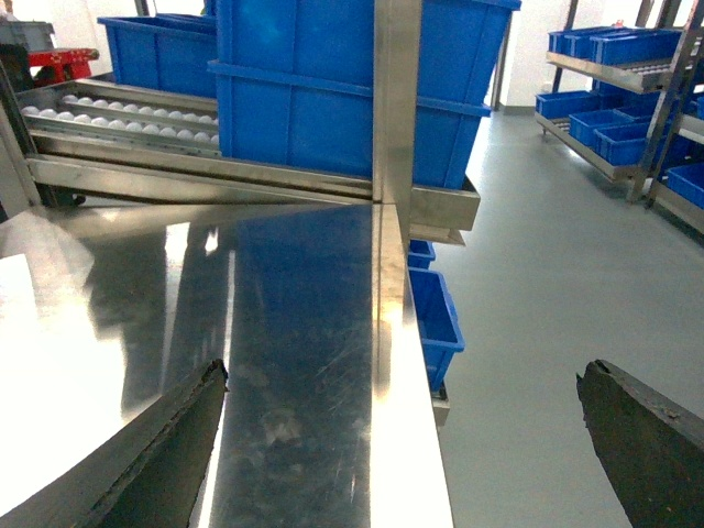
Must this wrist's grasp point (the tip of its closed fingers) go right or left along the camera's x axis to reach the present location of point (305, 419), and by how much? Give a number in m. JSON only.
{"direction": "left", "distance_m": 0.052}

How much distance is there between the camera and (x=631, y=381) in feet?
0.287

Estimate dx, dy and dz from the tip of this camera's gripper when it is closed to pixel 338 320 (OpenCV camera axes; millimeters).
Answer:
(-31, 26, 357)

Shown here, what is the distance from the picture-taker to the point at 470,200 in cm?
79.1

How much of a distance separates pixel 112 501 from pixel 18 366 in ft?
1.420

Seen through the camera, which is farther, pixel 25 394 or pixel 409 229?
pixel 409 229

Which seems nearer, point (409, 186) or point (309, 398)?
point (309, 398)

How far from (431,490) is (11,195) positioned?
82.2 cm

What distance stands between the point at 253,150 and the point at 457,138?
36.4 cm

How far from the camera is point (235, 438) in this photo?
0.329 meters

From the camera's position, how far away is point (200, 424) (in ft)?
0.296

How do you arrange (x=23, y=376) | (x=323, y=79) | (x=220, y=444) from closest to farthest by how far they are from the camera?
(x=220, y=444)
(x=23, y=376)
(x=323, y=79)

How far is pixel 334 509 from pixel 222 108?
689mm

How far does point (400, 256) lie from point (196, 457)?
0.497 metres

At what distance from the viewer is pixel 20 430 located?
338 millimetres

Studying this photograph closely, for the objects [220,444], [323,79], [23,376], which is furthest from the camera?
[323,79]

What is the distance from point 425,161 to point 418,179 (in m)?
0.036

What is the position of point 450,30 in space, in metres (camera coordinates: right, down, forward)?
(0.141, -0.378, 0.676)

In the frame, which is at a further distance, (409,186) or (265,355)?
(409,186)

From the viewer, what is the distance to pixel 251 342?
428mm

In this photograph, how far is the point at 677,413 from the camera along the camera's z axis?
7.8 cm

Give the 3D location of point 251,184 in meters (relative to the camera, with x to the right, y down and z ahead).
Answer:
(-0.187, -0.154, 0.759)

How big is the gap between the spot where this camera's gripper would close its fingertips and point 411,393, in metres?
0.280

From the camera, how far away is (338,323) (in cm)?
45.3

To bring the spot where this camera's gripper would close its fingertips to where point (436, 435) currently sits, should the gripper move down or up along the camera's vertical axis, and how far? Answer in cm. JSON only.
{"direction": "down", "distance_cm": 10.0}

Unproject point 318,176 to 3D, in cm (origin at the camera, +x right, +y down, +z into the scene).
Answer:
(-7.1, -16.9, 76.5)

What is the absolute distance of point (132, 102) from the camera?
112.4 centimetres
